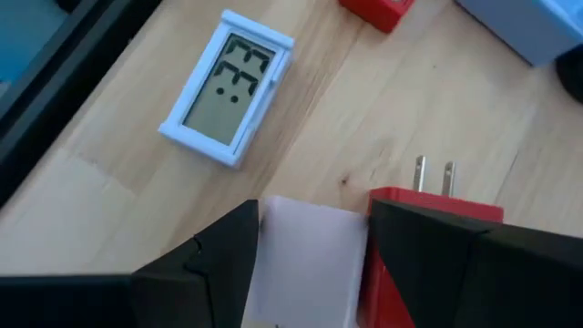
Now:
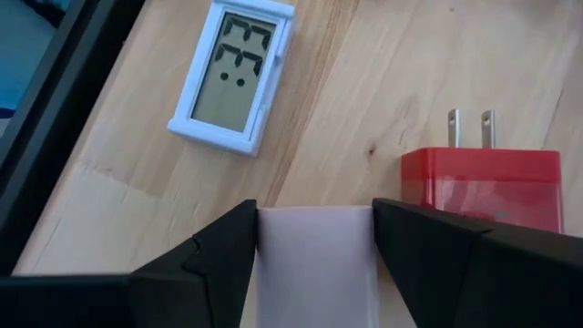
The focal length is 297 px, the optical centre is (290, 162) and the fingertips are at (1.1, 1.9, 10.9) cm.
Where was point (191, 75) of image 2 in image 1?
[189, 84]
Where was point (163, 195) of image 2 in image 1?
[142, 193]
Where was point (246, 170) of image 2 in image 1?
[226, 182]
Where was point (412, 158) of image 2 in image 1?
[379, 194]
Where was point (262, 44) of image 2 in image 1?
[260, 67]
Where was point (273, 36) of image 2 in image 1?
[271, 62]
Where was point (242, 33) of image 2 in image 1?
[243, 54]
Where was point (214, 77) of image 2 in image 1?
[210, 90]
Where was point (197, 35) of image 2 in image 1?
[201, 48]
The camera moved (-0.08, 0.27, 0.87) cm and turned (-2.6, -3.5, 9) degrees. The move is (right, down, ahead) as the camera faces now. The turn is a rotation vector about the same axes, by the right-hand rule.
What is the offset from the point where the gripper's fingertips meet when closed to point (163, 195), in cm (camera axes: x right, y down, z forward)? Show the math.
In image 1: (142, 193)
Lens distortion: small
Corrected for the turn = (142, 193) rotated by (2.6, 3.5, -9) degrees = (170, 199)
Shift in x = 170 - 163 = 7 px, too small to triangulate
Depth by eye ~ 12.7 cm
Right of the camera = (x - centre x) * depth / focal length = (163 - 290) * 12.7 / 297 = -5.4 cm
Down from the camera = (y - centre y) * depth / focal length = (195 - 162) * 12.7 / 297 = 1.4 cm
From the fingertips = (right, down, depth) - fingertips = (-5.4, 1.4, 12.7) - (1.1, 1.9, 10.9) = (-6.5, -0.5, 1.8) cm
Between the fingers? no
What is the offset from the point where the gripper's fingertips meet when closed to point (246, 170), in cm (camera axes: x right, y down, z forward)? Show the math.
In image 1: (226, 182)
Lens distortion: small
Corrected for the turn = (226, 182) rotated by (2.6, 3.5, -9) degrees = (248, 177)
Shift in y = 177 - 170 = 7 px, too small to triangulate
Depth by eye ~ 12.6 cm
Right of the camera = (x - centre x) * depth / focal length = (246 - 290) * 12.6 / 297 = -1.9 cm
Down from the camera = (y - centre y) * depth / focal length = (170 - 162) * 12.6 / 297 = 0.3 cm
From the fingertips = (right, down, depth) - fingertips = (-1.9, 0.3, 12.6) - (1.1, 1.9, 10.9) = (-3.0, -1.6, 1.7) cm
Between the fingers? no
